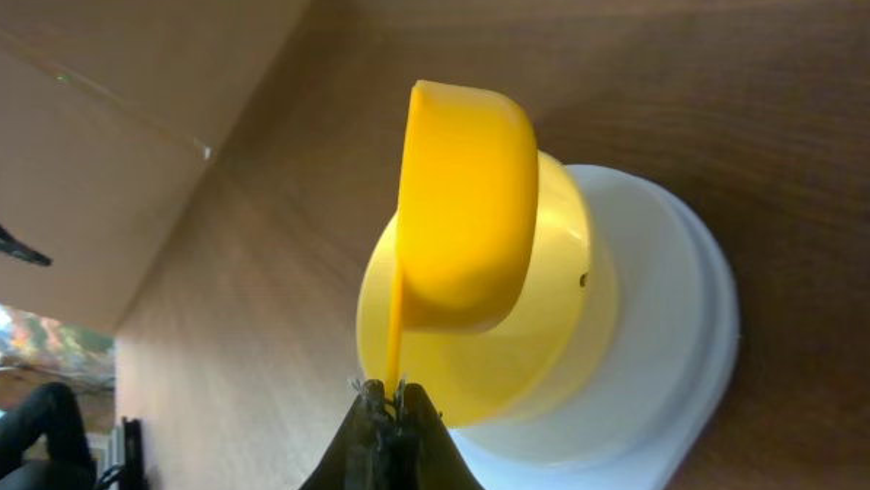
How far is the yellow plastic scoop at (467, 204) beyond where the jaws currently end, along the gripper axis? Close to 33 mm.
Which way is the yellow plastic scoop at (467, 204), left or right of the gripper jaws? Right.
